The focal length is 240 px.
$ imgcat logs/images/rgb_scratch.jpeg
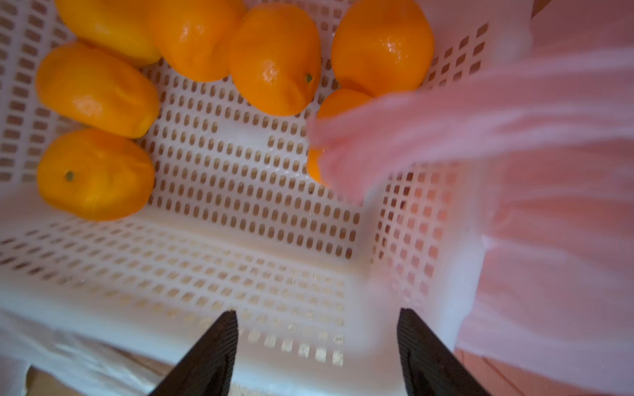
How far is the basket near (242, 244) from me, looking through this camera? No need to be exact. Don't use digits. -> twenty-three centimetres
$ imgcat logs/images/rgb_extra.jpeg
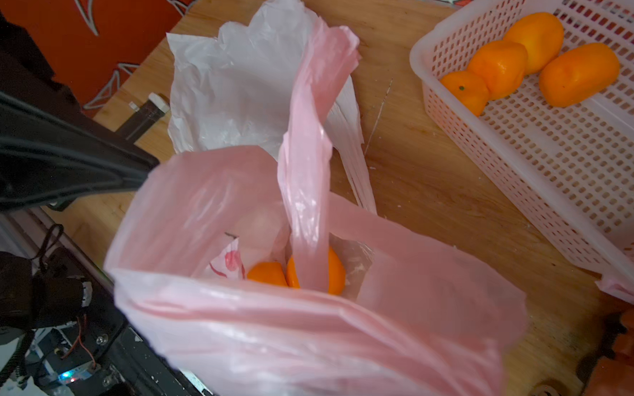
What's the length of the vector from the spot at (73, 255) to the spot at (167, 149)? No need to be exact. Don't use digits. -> twenty-three centimetres
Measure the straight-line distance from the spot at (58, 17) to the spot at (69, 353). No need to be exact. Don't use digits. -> fifty-six centimetres
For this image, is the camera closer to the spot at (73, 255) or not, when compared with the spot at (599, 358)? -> no
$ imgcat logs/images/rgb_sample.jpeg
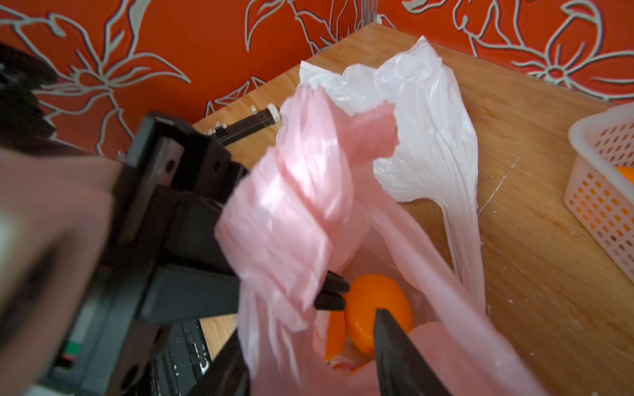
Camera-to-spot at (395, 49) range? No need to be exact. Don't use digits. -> sixty-one centimetres
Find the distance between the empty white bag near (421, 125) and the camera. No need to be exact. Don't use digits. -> thirty-eight centimetres
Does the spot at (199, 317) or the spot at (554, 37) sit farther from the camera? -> the spot at (554, 37)
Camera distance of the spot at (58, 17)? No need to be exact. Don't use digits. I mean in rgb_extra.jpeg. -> forty-five centimetres
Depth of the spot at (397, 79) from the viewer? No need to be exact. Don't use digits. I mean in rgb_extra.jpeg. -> forty-two centimetres
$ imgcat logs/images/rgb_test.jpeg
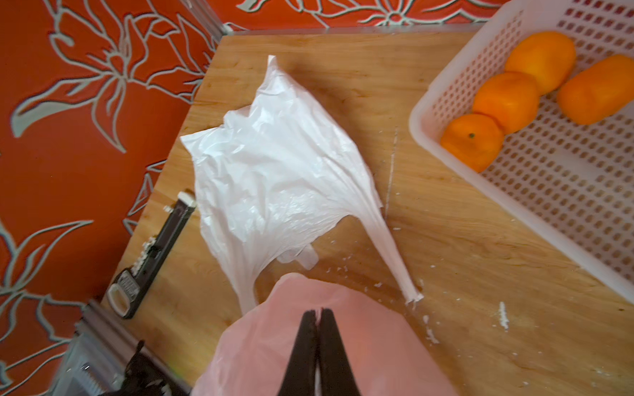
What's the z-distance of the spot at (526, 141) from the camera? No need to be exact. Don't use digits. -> thirty-four centimetres
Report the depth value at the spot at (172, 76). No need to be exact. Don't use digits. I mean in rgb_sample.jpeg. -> fifty-five centimetres
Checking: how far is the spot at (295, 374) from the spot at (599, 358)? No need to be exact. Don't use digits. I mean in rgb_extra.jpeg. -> thirty-six centimetres
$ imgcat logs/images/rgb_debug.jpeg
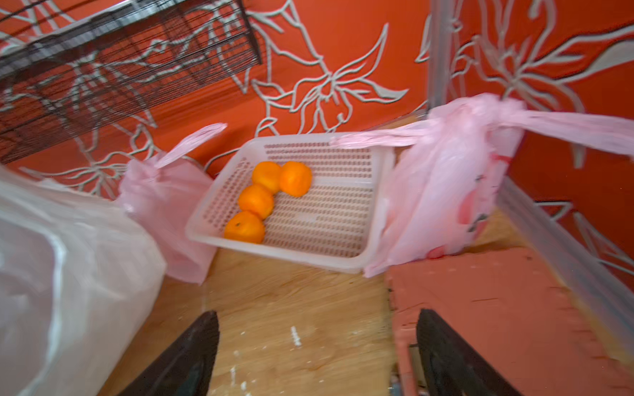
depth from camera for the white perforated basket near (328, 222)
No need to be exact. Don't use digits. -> forty-nine centimetres
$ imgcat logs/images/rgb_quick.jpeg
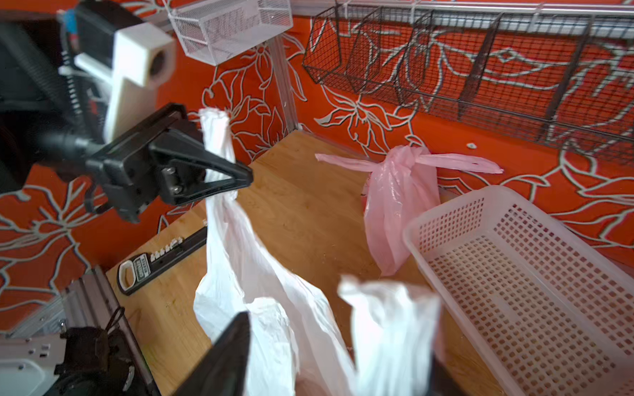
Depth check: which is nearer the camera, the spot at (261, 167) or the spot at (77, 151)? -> the spot at (77, 151)
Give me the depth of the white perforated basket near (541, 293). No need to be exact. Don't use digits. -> forty-six centimetres
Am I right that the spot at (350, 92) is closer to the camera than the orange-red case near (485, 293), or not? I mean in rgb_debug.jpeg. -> no
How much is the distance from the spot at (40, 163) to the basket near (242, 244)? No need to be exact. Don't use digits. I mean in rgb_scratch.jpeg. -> seventeen centimetres
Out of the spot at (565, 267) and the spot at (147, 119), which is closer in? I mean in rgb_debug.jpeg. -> the spot at (565, 267)
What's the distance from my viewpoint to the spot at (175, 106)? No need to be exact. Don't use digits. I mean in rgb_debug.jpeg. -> fifty-seven centimetres
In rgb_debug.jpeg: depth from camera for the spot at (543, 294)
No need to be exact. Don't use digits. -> twenty-seven centimetres
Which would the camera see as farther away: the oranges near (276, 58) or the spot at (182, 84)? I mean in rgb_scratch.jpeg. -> the spot at (182, 84)
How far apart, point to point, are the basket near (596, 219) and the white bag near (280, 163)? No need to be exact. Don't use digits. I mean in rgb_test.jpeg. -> forty-six centimetres
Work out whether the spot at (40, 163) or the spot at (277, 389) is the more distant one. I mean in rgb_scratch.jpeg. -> the spot at (40, 163)
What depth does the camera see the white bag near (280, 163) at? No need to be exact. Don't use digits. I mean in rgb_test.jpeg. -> forty-seven centimetres
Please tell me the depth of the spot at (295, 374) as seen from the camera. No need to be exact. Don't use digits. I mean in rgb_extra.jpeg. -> seven centimetres
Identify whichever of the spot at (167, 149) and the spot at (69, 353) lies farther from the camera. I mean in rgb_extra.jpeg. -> the spot at (167, 149)
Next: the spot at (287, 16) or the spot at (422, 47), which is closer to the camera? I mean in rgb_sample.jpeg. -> the spot at (422, 47)
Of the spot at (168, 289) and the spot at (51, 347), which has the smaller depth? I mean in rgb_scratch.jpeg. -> the spot at (168, 289)
